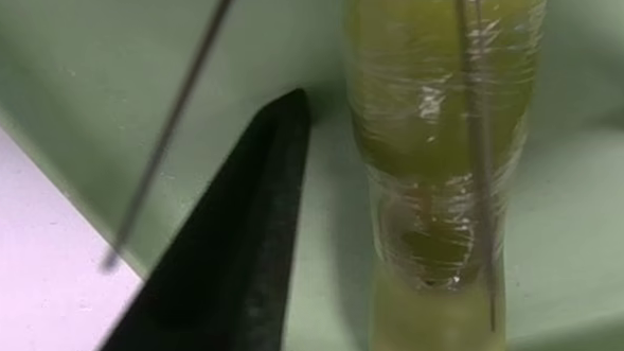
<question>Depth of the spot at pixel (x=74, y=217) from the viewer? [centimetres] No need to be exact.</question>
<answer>About 16 centimetres</answer>
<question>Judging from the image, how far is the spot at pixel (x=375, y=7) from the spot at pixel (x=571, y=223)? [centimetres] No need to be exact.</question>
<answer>About 7 centimetres</answer>
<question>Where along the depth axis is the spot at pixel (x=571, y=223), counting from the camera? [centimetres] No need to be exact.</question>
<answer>About 13 centimetres</answer>
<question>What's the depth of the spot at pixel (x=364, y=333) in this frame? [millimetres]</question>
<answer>About 164 millimetres</answer>
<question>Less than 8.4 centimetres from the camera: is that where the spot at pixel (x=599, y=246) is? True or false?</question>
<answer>False</answer>
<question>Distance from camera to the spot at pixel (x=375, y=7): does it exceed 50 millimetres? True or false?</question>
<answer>True</answer>
